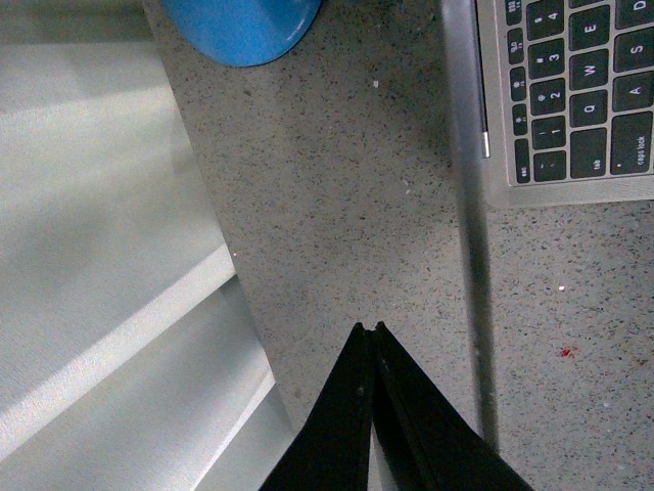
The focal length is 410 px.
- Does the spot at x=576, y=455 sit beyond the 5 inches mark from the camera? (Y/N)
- Y.
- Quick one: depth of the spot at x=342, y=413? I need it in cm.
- 6.9 centimetres.
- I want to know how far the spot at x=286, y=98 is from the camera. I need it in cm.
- 29.4 centimetres.
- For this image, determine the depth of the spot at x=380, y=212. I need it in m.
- 0.300 metres.
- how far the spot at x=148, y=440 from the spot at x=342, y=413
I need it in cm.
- 32.8 centimetres.
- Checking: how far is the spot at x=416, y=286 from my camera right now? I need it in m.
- 0.314 metres.
